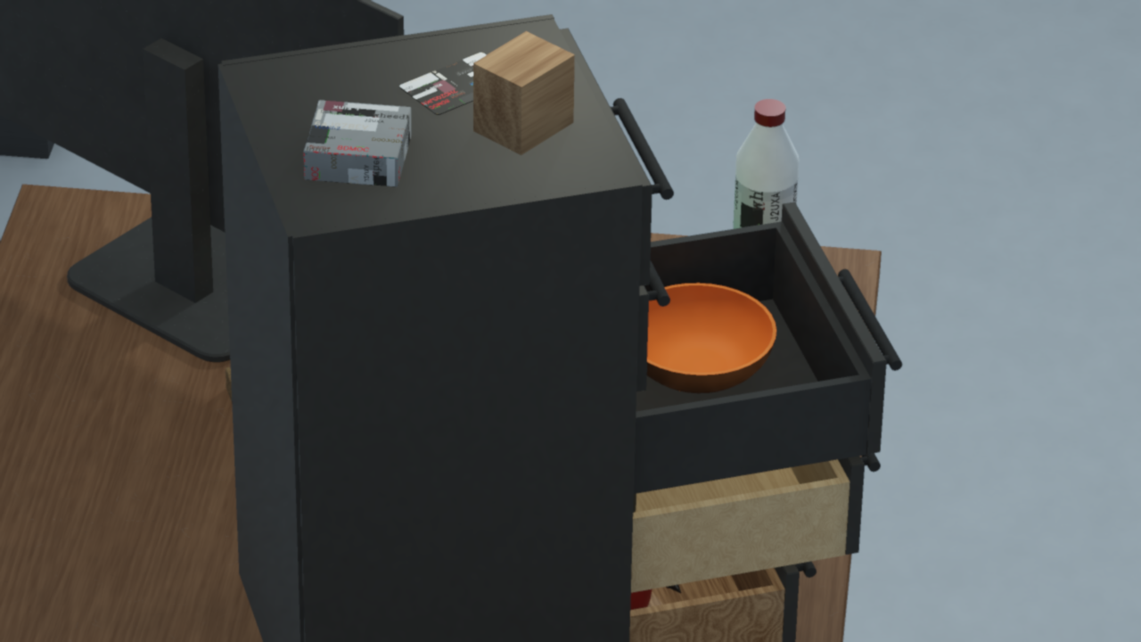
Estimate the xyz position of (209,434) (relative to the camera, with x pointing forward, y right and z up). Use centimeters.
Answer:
(404.9, -33.8, -10.7)

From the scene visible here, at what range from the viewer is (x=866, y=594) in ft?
17.178

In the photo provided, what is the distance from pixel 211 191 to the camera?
4.145 metres

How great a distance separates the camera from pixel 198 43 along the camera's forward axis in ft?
13.295

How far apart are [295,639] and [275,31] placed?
631mm

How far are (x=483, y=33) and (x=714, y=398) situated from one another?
1.267ft

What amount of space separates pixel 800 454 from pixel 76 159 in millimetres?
2496

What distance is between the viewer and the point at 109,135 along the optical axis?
421.4cm

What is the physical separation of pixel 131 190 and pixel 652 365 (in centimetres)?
232.1

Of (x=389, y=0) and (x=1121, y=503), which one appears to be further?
(x=389, y=0)

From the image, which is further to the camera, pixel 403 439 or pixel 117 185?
pixel 117 185

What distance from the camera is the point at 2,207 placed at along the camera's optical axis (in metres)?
5.872

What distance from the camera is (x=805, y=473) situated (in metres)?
3.789

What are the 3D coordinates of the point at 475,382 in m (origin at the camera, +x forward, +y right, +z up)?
(3.498, -0.077, -0.050)

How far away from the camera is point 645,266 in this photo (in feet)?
11.448

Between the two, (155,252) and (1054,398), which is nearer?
(155,252)

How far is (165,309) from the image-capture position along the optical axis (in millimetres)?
4191
